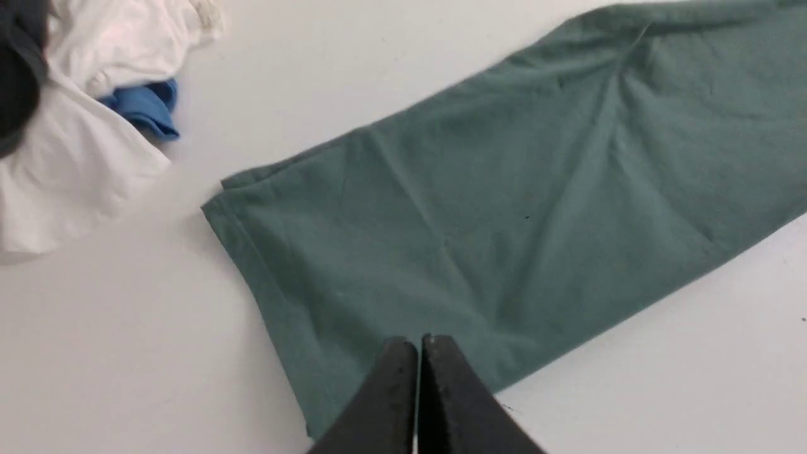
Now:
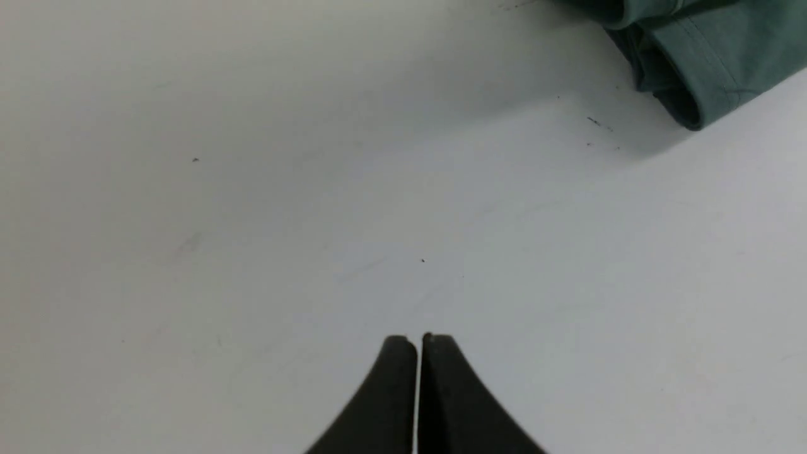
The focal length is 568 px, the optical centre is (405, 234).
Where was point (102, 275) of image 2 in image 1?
out of view
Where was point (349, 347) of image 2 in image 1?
out of view
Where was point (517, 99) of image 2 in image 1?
hidden
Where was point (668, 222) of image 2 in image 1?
out of view
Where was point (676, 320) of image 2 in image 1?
out of view
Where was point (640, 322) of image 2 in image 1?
out of view
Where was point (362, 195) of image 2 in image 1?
out of view
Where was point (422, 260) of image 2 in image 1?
out of view
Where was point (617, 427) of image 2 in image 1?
out of view
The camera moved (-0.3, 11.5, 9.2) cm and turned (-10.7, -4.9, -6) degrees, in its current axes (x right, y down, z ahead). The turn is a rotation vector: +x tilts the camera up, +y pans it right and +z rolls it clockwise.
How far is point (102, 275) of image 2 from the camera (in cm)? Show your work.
In image 1: out of view, so can't triangulate
Depth by eye ≈ 32.4 cm
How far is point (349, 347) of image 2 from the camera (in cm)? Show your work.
In image 1: out of view, so can't triangulate
Depth by eye ≈ 29.7 cm
